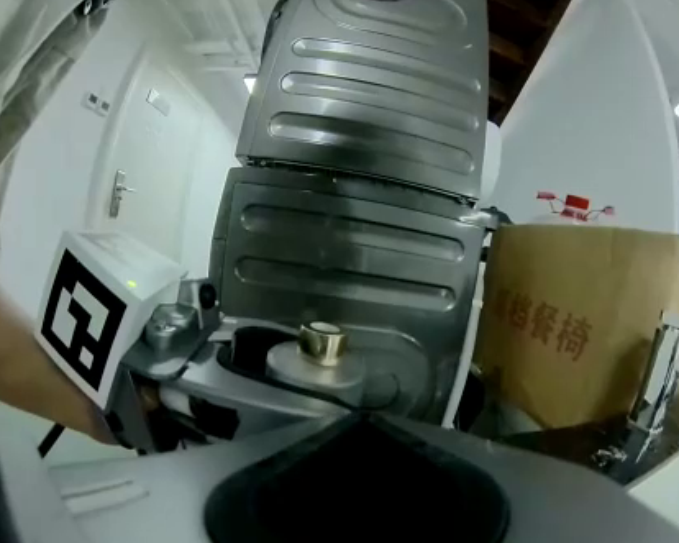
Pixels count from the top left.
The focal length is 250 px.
Say the depth of the cardboard box near (591, 323). (in cm) Approx. 31.7 centimeters
Judging from the image, how far is pixel (166, 189) from pixel (236, 107), in cm? Approx. 143.9 centimeters
Estimate the distance from the camera to the ribbed metal appliance near (363, 177). (in cm) Approx. 42.7 centimeters
Has the bottle near (314, 348) got more than 8 centimeters of space between it and the camera? Yes or no? Yes
Work out how far pixel (189, 386) is from the camera's viewpoint. (in cm) Approx. 10.4 centimeters
